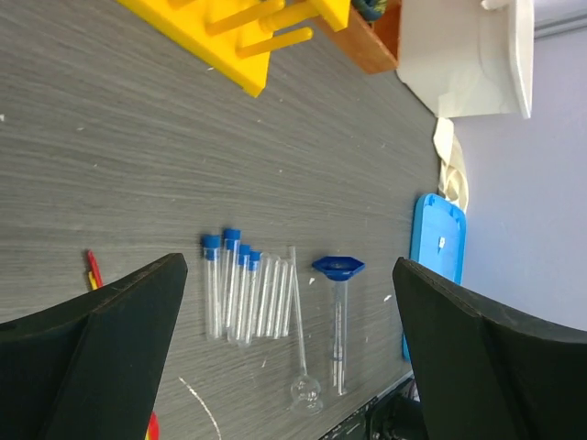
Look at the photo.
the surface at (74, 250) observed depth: 0.21m.
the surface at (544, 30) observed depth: 0.77m.
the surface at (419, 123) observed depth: 0.71m.
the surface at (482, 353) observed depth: 0.08m.
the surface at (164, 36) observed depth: 0.25m.
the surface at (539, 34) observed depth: 0.78m.
